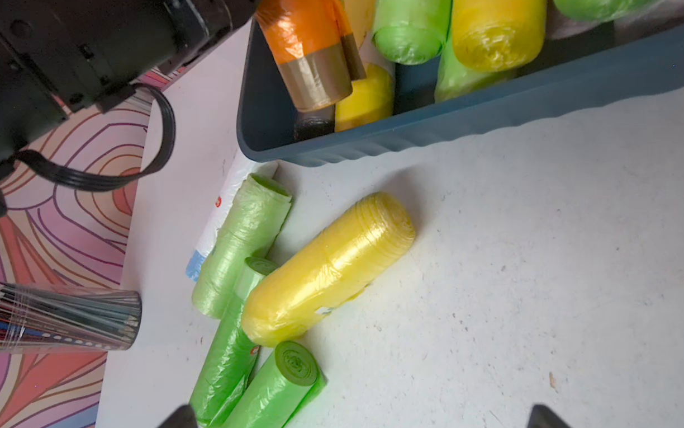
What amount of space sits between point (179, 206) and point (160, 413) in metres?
0.261

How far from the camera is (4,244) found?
0.619 meters

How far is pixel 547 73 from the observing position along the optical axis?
16.3cm

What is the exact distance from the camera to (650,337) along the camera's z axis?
0.573 feet

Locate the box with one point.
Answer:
(539, 104)

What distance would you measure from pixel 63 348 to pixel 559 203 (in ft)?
2.031

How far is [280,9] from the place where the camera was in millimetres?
210

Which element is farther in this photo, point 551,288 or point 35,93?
point 551,288

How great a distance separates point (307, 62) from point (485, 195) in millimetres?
139

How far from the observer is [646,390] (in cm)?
17.2

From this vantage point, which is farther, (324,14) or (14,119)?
(324,14)

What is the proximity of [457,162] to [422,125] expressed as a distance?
0.063m

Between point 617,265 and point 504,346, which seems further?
point 504,346

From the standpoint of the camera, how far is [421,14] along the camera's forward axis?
0.730ft

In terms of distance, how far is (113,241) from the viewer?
72.1 cm

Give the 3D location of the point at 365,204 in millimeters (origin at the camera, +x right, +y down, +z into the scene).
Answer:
(17, -6, 264)

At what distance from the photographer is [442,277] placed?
257 mm

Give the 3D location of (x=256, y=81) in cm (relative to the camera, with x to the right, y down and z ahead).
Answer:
(-8.2, -11.8, 36.7)
